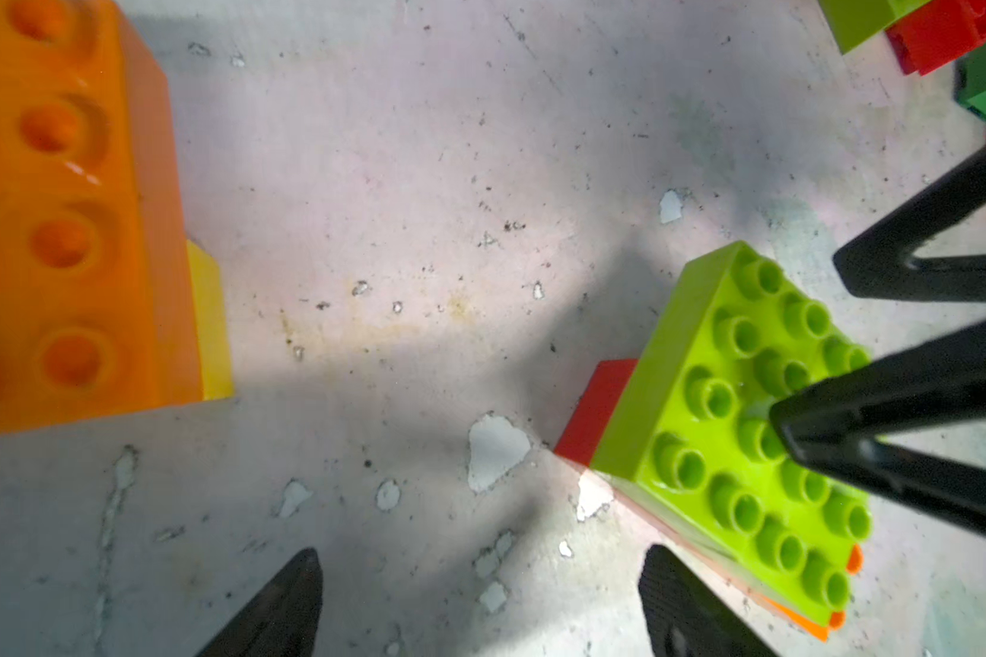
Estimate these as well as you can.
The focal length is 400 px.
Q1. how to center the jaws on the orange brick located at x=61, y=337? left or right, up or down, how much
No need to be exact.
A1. left: 6 cm, up: 6 cm

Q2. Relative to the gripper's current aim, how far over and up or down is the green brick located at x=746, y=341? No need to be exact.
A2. right: 6 cm, up: 4 cm

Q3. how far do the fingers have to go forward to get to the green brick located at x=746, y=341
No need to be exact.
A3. 2 cm

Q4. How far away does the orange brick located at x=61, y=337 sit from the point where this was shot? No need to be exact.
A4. 6 cm

